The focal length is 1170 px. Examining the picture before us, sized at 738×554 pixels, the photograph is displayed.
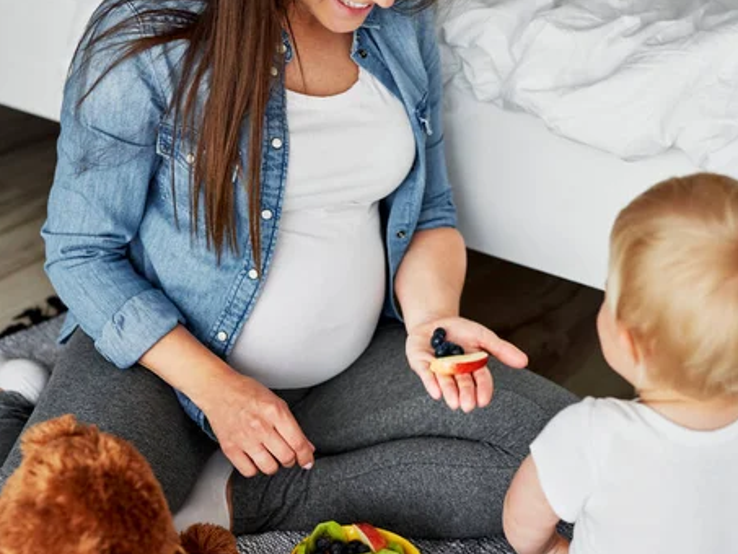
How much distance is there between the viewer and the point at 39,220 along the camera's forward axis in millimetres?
2302

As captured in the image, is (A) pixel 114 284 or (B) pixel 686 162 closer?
(A) pixel 114 284

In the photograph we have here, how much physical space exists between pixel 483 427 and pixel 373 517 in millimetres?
172

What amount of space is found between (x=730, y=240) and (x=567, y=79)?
0.71m

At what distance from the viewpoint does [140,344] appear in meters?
1.27

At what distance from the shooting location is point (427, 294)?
141 cm

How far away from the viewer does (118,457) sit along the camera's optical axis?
90cm

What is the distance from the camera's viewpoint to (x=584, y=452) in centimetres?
97

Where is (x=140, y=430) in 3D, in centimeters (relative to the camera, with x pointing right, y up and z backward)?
(-24, -16, -124)

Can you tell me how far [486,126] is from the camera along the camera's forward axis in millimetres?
1661

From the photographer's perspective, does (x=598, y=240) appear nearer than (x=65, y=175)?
No

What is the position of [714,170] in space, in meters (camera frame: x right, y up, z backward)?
(0.43, 0.13, -1.46)

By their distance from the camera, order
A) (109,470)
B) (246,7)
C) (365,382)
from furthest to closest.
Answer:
(365,382) → (246,7) → (109,470)

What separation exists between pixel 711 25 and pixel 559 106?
230 millimetres

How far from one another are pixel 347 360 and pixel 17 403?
1.42 ft

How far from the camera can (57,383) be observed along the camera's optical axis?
1.31m

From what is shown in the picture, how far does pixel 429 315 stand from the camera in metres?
1.38

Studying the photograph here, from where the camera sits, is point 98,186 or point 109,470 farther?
point 98,186

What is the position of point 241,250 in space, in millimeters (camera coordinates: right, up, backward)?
(-141, 30, -1303)

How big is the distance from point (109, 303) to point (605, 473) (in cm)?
59

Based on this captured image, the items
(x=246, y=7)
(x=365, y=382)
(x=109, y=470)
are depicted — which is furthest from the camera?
(x=365, y=382)

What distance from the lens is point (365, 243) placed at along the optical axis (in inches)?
54.7

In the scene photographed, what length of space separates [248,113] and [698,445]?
0.58 meters
